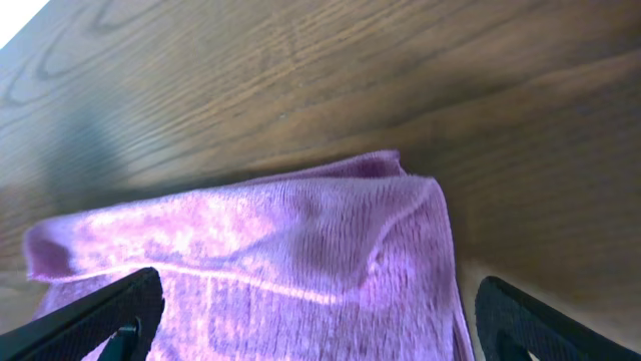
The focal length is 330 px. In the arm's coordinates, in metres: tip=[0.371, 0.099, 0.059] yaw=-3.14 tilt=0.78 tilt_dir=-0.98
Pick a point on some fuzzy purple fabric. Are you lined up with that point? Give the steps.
Fuzzy purple fabric: pixel (301, 257)
Spot straight below the gripper: (376, 280)
Gap right in the image ≈ -0.032 m
Gap up in the image ≈ 0.009 m
Image right, in the arm's axes = (cos(yaw), sin(yaw)) = (cos(-3.14), sin(-3.14)) = (-1.000, -0.002)
Image up, in the arm's axes = (-sin(yaw), cos(yaw)) = (0.002, -1.000)
Move = gap right × image right + gap up × image up = -0.032 × (-1.000, -0.002) + 0.009 × (0.002, -1.000) = (0.032, -0.009) m
Target = tip + move = (0.371, 0.099) + (0.032, -0.009) = (0.403, 0.090) m
Distance to move = √(0.032² + (-0.009)²) = 0.033 m
Lined up (within 0.02 m)? 0.033 ≥ 0.02, so no
